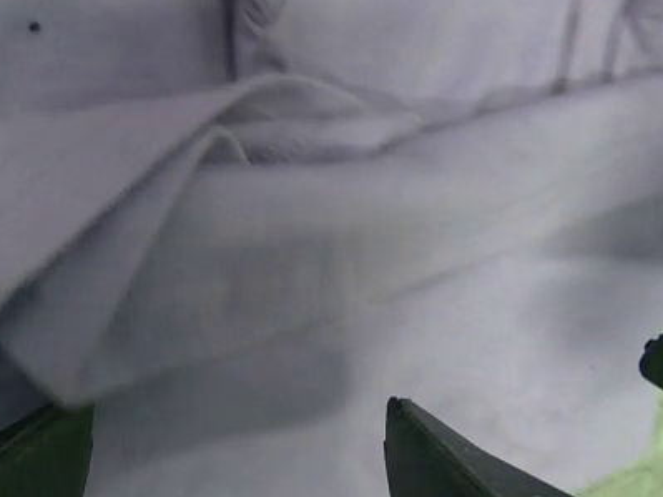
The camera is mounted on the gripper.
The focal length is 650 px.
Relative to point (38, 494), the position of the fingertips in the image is higher.
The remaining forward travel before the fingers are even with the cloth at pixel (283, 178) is 1.7 inches.
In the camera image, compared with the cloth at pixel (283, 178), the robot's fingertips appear lower.
